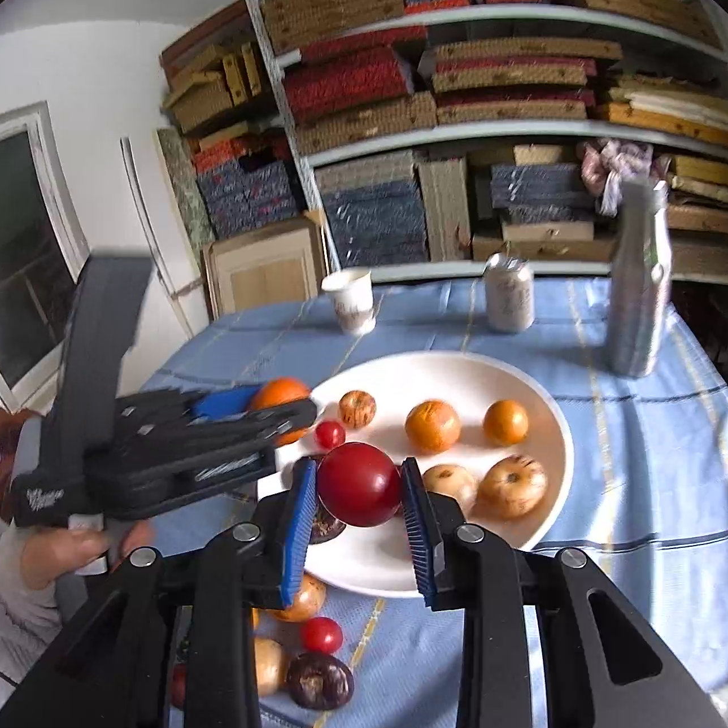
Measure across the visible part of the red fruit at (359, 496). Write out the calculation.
True size ≈ 3.1 cm
Edge pixels: (359, 442), (359, 527)
Size in pixels = 527 - 442 = 85 px
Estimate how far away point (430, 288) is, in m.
0.57
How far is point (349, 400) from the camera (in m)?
0.33
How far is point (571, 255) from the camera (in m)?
1.04
